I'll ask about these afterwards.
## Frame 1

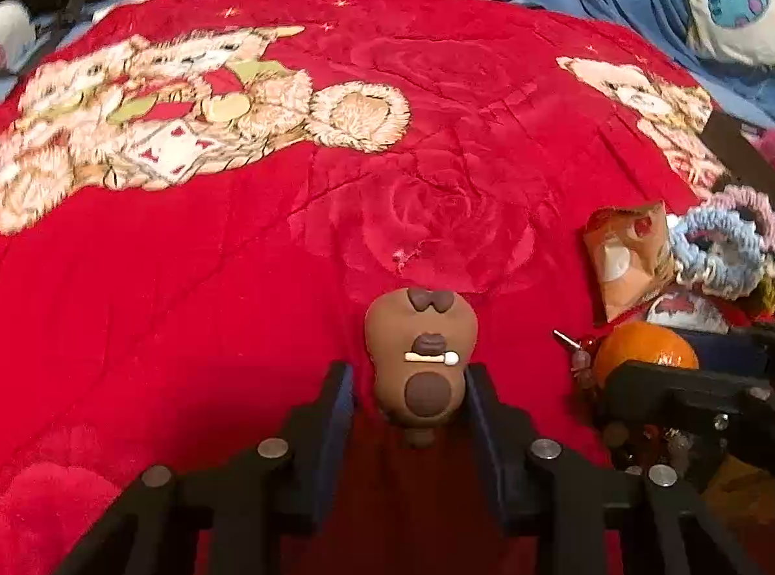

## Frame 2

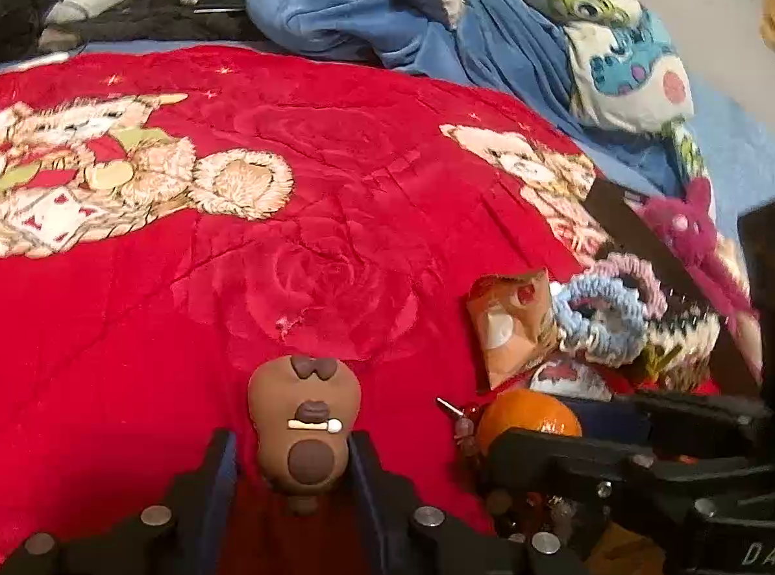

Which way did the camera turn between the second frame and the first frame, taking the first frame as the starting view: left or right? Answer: right
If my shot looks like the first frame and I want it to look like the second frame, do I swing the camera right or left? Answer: right
